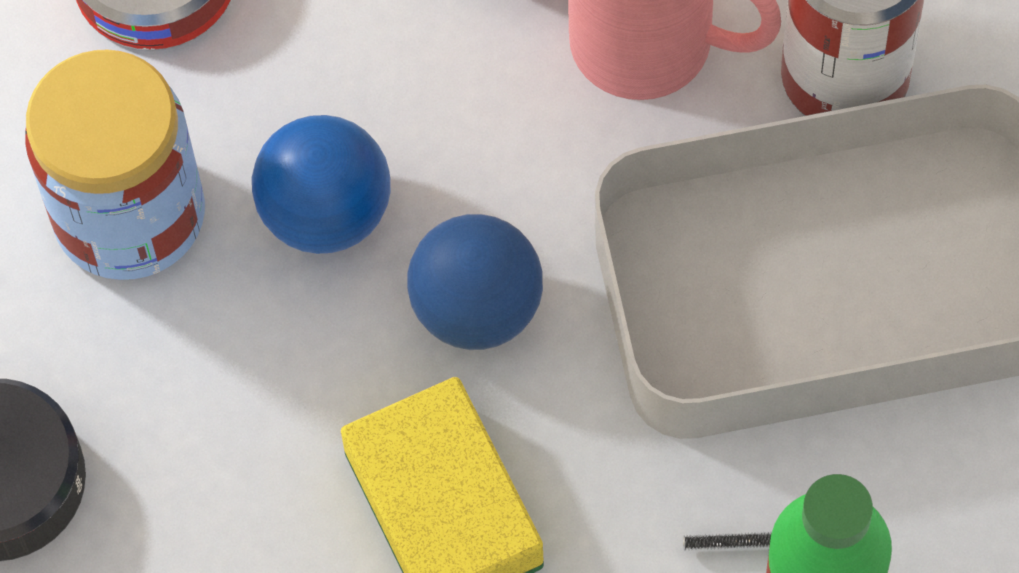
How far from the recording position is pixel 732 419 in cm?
171.3

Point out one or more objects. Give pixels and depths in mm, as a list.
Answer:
- bolt (726, 541): 1692 mm
- jar (114, 164): 1668 mm

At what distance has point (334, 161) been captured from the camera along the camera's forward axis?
171.6 cm

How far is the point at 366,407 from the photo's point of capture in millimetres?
1737

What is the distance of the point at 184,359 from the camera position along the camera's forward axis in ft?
5.739

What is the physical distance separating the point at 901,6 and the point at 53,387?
45.6 centimetres

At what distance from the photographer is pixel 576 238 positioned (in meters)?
1.771

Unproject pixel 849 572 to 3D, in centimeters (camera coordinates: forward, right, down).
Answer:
(155.2, 15.0, 12.6)

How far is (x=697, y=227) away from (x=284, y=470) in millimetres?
241

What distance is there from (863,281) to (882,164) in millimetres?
66

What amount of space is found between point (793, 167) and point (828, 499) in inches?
11.54

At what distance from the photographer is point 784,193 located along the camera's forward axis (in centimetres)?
177.5

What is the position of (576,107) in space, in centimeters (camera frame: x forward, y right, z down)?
(180.0, 3.4, -9.1)

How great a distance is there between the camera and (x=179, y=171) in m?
1.698

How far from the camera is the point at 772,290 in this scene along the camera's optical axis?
1753 mm
